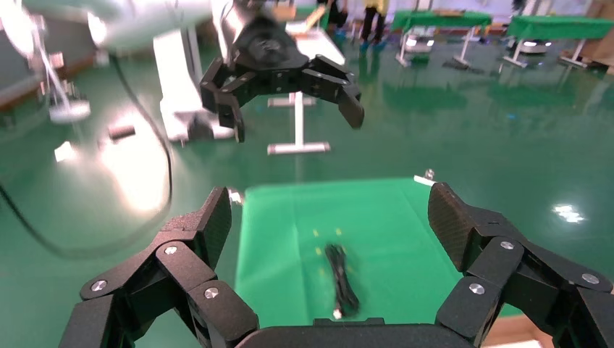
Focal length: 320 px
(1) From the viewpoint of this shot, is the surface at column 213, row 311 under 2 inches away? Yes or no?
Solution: No.
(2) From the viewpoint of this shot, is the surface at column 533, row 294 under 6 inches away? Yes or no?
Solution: Yes.
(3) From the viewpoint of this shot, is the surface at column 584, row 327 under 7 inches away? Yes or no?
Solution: Yes.
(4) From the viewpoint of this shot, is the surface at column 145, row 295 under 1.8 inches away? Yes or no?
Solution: No.
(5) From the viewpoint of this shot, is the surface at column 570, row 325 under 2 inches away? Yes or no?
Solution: No.
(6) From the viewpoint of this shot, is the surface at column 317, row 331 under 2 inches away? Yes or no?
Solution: No.
